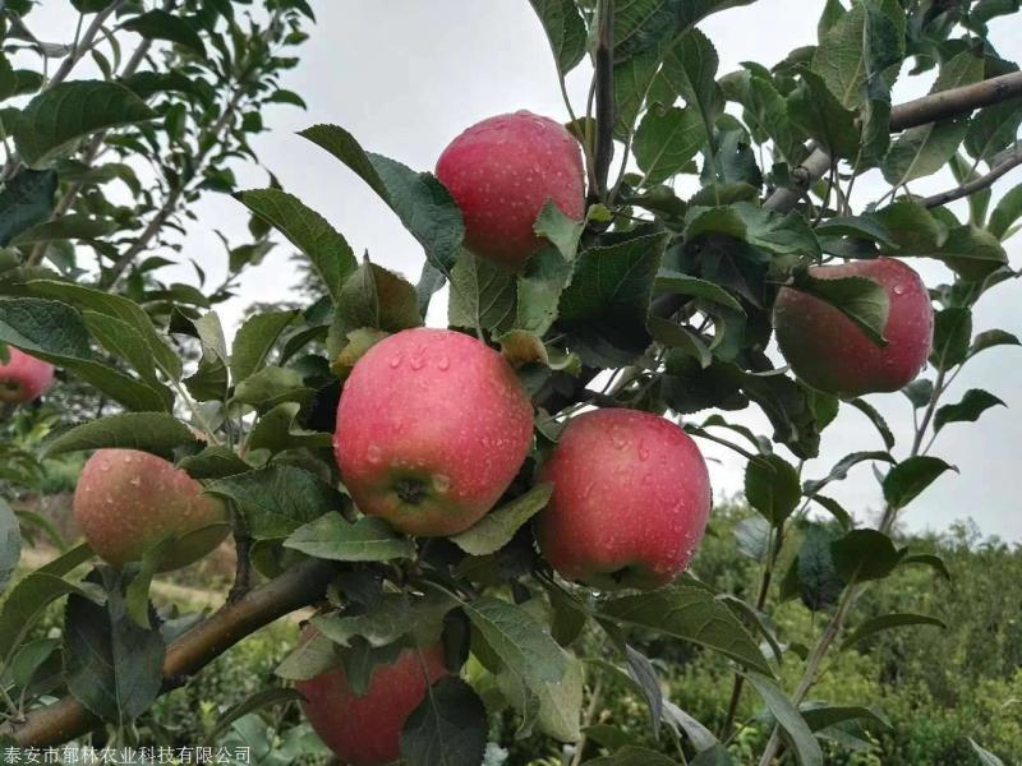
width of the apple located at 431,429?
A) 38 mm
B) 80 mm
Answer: B
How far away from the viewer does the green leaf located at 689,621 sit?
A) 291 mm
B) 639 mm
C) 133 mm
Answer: B
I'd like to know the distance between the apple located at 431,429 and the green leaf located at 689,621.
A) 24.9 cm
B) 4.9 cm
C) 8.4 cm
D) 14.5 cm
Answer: D
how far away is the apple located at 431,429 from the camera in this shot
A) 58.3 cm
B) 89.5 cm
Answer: A
